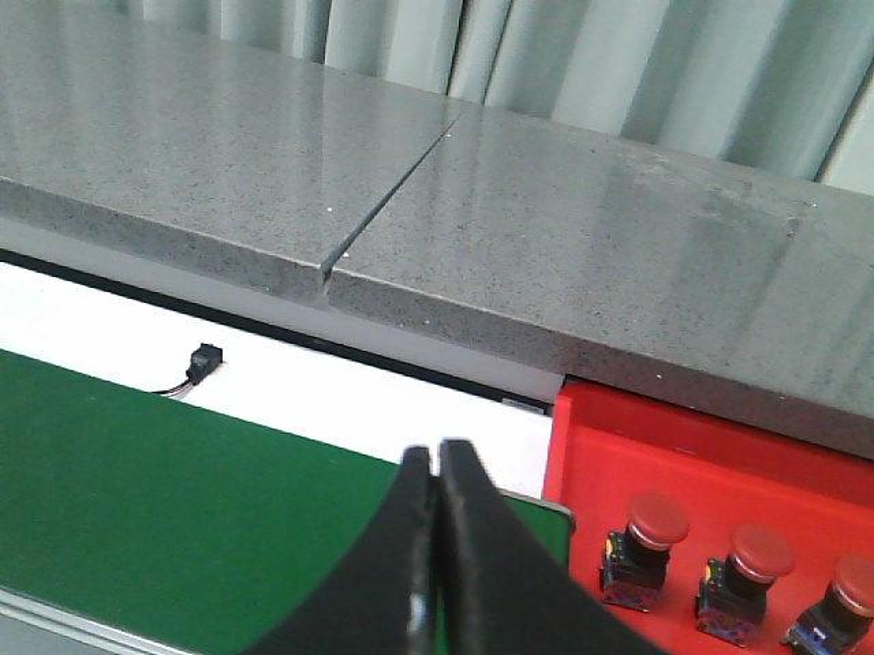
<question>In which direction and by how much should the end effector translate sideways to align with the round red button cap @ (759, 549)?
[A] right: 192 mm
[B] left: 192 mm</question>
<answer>[A]</answer>
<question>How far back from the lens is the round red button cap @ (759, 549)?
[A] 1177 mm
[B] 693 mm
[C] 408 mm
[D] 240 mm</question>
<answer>[C]</answer>
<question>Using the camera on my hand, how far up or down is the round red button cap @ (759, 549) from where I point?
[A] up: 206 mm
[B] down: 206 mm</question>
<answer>[B]</answer>
